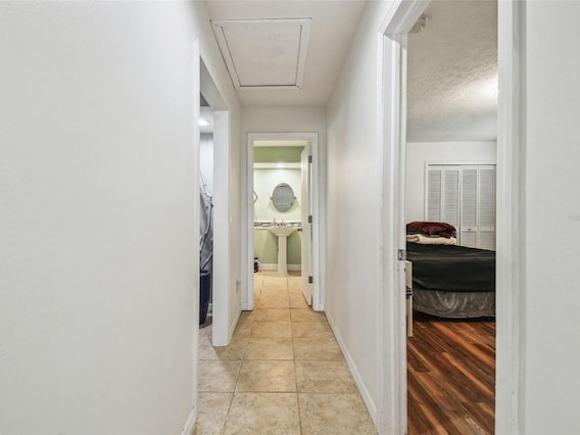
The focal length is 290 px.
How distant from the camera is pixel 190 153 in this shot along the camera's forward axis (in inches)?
59.5

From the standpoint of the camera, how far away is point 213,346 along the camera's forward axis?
2.50 meters

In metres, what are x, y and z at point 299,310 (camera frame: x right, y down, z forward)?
(0.11, 1.11, 3.43)

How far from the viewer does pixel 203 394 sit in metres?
1.82

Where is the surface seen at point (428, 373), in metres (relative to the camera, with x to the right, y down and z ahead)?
(0.99, 1.12, 2.12)

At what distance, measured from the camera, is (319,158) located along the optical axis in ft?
11.3

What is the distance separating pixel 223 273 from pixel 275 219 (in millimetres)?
3483

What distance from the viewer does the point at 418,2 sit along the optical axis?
1.25 meters

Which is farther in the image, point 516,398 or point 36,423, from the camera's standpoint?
point 516,398

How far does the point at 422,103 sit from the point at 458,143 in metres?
2.35

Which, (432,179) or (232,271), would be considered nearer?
(232,271)

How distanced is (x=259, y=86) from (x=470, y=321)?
3329mm

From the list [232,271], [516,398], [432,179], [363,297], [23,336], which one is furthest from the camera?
[432,179]

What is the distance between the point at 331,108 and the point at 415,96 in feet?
4.00

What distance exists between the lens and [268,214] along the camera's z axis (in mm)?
6051

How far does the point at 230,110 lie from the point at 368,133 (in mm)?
1451

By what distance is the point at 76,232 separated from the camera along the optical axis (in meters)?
0.64

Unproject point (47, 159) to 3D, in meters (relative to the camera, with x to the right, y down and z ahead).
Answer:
(-0.49, -0.12, 0.56)

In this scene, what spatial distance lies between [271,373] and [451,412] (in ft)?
3.73

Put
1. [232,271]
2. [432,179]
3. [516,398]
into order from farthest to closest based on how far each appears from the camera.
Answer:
[432,179]
[232,271]
[516,398]

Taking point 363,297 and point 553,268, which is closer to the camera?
point 553,268

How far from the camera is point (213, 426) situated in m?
1.56

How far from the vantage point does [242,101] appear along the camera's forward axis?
324 centimetres
